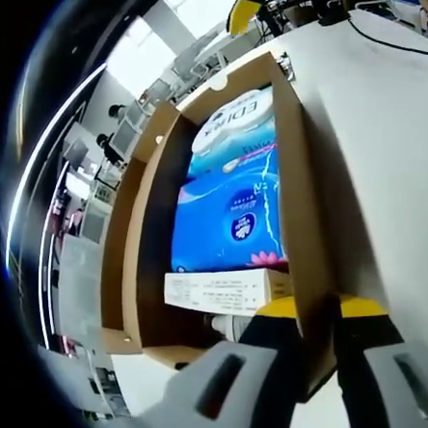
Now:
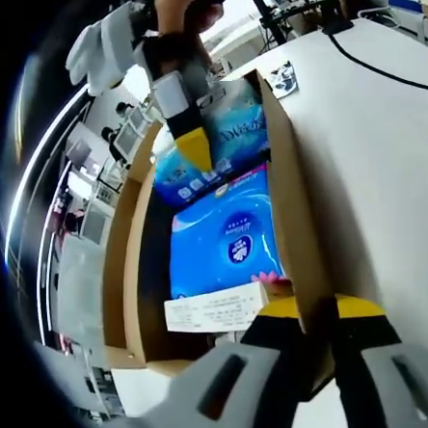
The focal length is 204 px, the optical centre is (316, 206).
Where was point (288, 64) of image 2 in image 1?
[285, 55]
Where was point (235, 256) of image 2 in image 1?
[238, 234]
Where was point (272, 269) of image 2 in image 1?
[273, 250]
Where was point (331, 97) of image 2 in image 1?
[329, 85]
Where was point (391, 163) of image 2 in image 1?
[391, 146]
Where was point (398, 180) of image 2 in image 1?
[398, 162]
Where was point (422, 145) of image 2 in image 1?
[420, 129]
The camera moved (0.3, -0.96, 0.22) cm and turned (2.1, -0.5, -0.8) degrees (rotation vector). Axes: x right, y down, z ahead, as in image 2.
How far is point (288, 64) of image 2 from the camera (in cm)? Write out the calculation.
In image 1: (285, 55)
Lens distortion: too large to triangulate
Depth by eye ~ 38.2 cm
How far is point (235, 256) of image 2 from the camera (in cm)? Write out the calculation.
In image 1: (238, 234)
Lens distortion: too large to triangulate
Depth by eye ~ 13.0 cm
